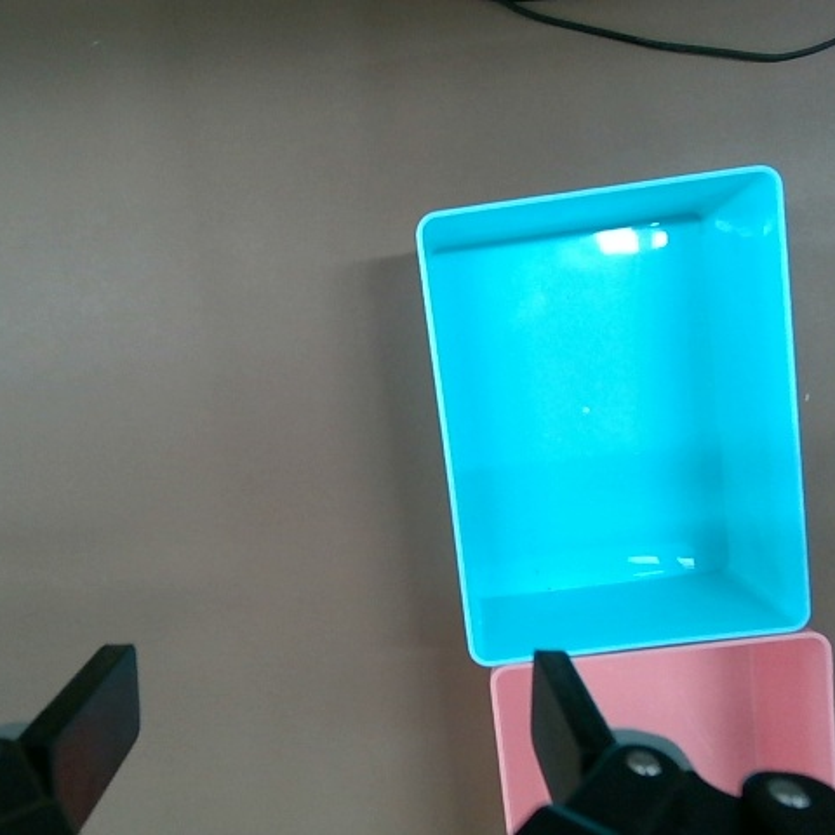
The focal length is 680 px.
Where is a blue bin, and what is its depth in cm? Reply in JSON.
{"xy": [607, 435], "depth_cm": 56.1}
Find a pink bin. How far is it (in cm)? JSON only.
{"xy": [694, 724], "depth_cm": 58.3}
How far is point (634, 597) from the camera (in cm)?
54.7
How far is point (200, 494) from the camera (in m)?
0.58
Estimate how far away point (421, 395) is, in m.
0.56
